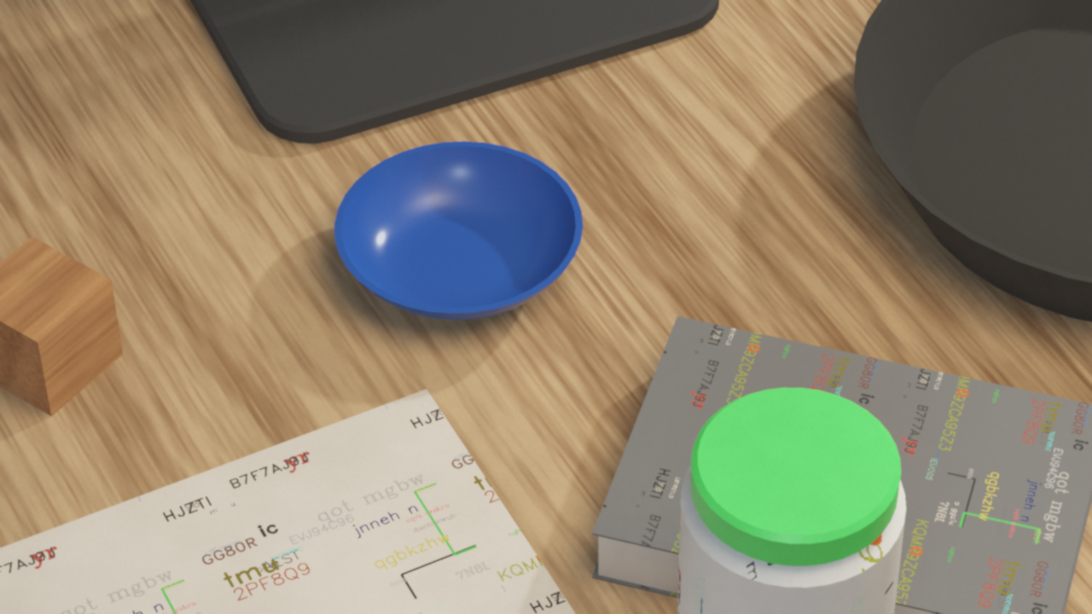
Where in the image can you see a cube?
[54,326]

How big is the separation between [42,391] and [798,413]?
1.121ft

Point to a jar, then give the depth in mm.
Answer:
(791, 509), 968 mm

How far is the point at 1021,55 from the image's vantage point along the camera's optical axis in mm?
1342

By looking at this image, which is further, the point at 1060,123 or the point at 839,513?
the point at 1060,123

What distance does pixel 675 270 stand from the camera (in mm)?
1255

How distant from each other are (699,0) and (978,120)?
140 mm

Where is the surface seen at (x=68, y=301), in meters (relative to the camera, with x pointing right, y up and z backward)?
(-0.186, 0.002, -1.187)

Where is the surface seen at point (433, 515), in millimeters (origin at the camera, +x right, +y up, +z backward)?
(-43, -80, -1163)

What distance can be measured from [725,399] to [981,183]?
0.18 m

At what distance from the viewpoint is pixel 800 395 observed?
1003 mm

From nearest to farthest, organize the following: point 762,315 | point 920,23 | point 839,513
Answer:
point 839,513 < point 762,315 < point 920,23

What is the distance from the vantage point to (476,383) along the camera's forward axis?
1.21 metres

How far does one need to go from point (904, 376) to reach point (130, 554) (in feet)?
1.00

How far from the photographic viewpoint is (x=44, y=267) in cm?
120.0

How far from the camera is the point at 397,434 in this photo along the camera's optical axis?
1.19m

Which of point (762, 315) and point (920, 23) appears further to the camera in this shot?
point (920, 23)

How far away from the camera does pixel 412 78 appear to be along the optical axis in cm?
132.6

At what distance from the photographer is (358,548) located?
1151mm
